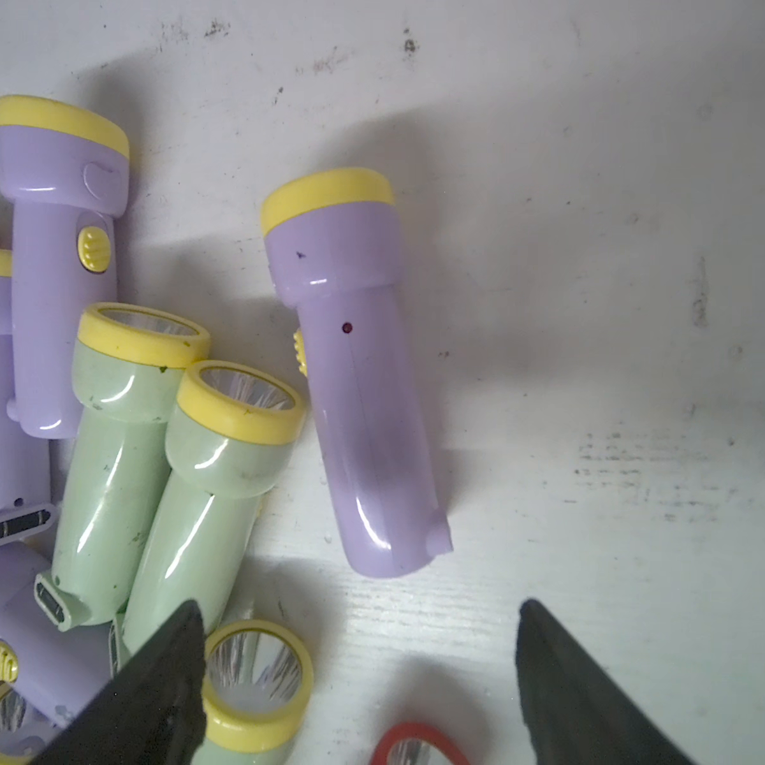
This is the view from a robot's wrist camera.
Q1. What is the lilac flashlight at (333, 237)'s position relative to the fingertips, in the tool frame in inches?
A1. left: 0.4, then up: 2.6, then forward: 2.7

